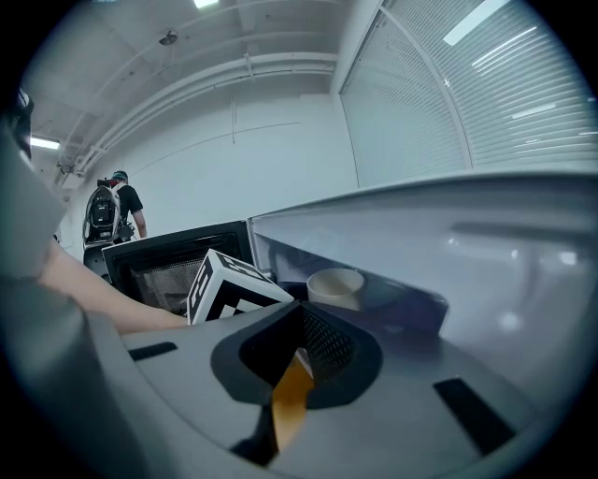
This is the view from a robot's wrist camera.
Query: Say whether point (371, 176) is located less than 300 centimeters from the camera that shot this. Yes or no?
Result: Yes
Query: What's the depth to the cup? Tell me briefly.
Result: Approximately 22.0 centimeters.
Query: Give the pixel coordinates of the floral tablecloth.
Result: This image doesn't seem to have a floral tablecloth in it.
